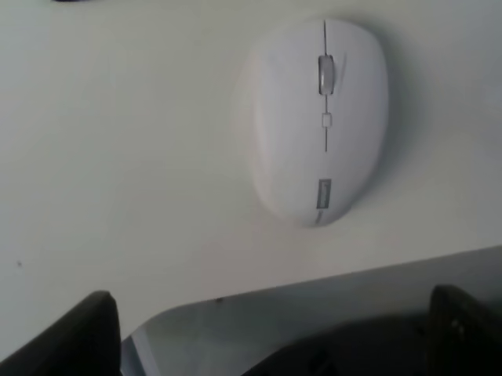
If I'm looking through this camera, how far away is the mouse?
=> ~21 cm
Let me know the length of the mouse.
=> ~9 cm
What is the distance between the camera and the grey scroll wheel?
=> ~21 cm
